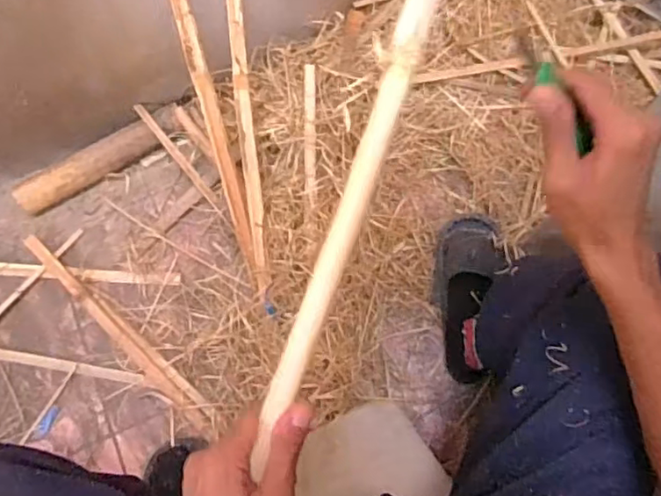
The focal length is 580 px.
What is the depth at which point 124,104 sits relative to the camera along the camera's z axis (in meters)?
1.12

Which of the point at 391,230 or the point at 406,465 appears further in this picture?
the point at 391,230

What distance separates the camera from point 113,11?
0.91 m

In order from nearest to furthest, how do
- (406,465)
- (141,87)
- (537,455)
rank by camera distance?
(537,455) → (406,465) → (141,87)

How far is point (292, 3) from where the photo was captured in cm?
106.8

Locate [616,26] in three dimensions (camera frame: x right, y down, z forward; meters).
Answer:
(0.589, -0.455, 1.158)

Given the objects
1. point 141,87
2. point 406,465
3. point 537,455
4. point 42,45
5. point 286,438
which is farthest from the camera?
point 141,87

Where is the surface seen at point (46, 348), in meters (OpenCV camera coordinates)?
(-0.508, 0.179, 1.061)

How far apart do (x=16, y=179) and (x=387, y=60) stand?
2.483ft

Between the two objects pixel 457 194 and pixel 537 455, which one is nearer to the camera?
pixel 537 455

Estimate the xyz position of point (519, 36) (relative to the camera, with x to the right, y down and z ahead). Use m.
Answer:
(0.370, -0.415, 1.109)

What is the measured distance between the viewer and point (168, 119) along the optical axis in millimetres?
1108

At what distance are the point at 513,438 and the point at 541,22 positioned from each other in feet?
2.85

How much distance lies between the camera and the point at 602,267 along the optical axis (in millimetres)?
403

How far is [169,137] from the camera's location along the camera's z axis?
1.11 metres

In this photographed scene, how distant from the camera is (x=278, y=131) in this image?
3.596ft

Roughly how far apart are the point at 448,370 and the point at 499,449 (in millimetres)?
452

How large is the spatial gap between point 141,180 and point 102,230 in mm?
122

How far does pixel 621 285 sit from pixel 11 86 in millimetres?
968

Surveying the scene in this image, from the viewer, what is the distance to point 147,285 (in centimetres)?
108.3

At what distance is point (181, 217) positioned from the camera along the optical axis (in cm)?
112.0

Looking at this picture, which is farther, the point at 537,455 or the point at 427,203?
the point at 427,203

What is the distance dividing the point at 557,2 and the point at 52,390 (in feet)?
3.96
